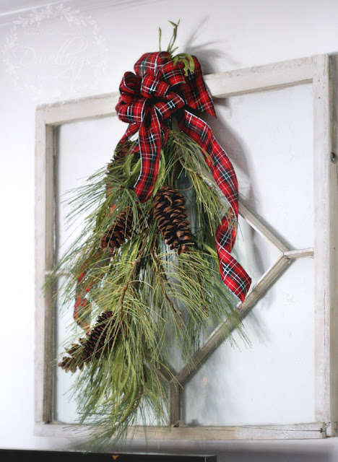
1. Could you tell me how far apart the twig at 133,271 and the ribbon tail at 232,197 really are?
0.22 metres
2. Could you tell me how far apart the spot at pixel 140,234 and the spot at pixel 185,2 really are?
0.46 metres
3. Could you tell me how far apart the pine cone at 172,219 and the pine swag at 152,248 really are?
0.08 metres
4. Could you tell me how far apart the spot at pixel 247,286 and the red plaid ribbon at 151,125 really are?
0.34 metres
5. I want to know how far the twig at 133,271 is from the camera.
1.80 metres
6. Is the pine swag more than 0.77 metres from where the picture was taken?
Yes
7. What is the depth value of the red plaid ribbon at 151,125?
1.84 metres
